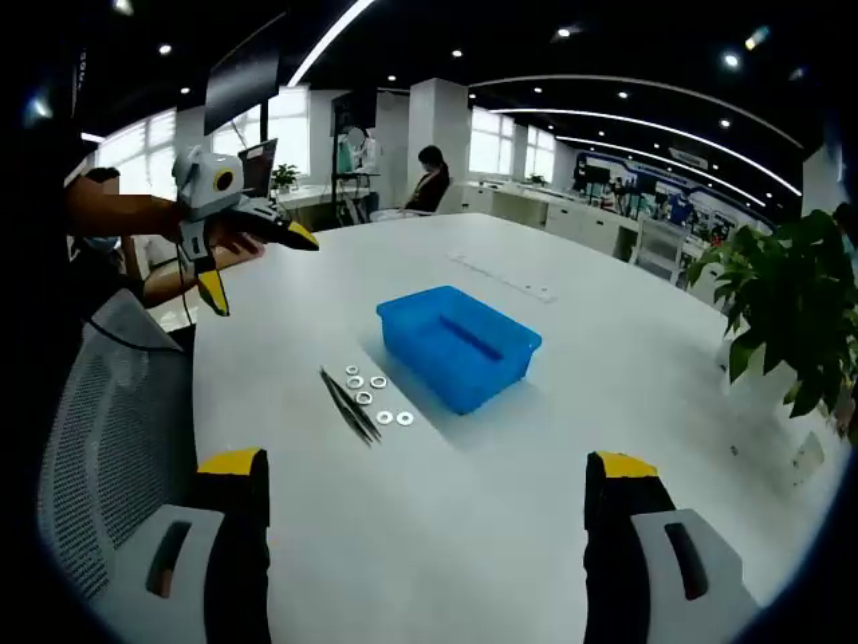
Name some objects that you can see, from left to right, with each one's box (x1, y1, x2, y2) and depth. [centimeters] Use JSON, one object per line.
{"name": "black monitor", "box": [239, 140, 278, 199], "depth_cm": 77.8}
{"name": "green potted plant", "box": [272, 164, 298, 193], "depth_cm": 263.4}
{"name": "black tweezers", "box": [319, 368, 381, 445], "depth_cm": 26.6}
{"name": "blue plastic bin", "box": [377, 286, 542, 415], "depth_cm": 35.7}
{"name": "white chair", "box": [630, 219, 688, 284], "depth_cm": 180.4}
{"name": "black monitor", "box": [635, 173, 657, 195], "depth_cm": 341.2}

